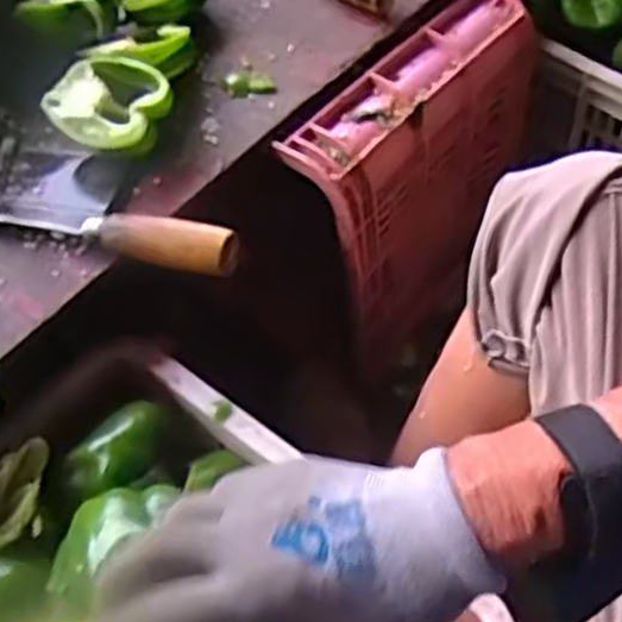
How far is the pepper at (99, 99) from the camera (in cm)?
62.1
